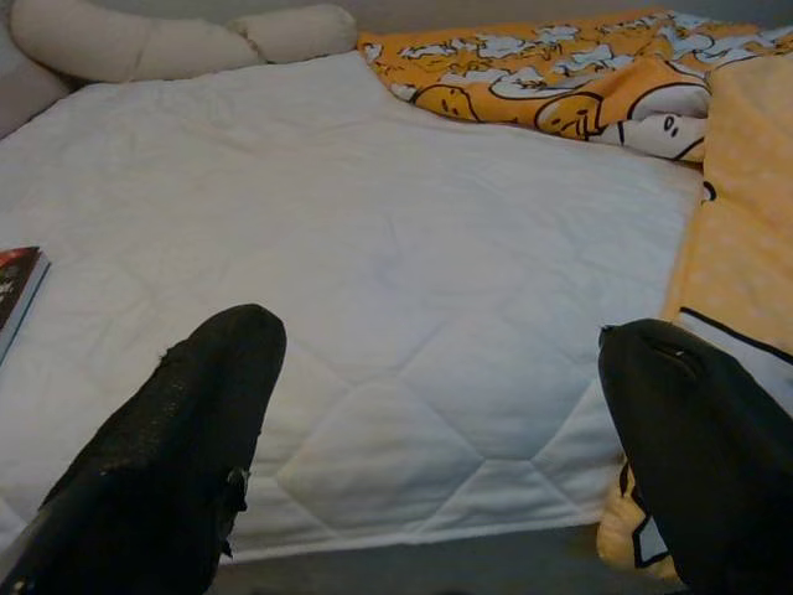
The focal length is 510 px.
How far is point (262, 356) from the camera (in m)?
0.091
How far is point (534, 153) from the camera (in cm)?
67.7
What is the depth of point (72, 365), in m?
0.413
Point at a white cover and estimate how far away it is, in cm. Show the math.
Location: (409, 310)
Endpoints: (32, 306), (659, 306)
Size in pixels = 659 - 32 = 627 px
Real size ≈ 56.7 cm
Depth = focal length × real size / size in pixels = 510 × 56.7 / 627 = 46.1 cm
